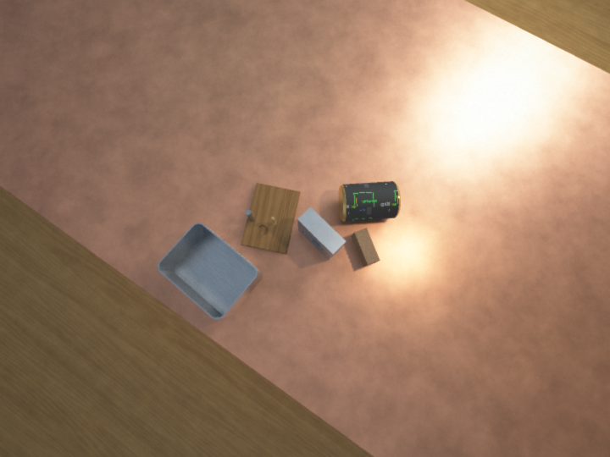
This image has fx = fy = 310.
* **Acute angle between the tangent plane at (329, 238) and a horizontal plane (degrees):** 0°
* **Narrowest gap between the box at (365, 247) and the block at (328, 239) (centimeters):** 3.1 cm
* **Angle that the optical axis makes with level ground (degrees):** 77°
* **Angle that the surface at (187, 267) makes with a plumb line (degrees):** 90°
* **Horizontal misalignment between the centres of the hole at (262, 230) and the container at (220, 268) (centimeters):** 12.3 cm
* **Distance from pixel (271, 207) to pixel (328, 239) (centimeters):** 15.6 cm
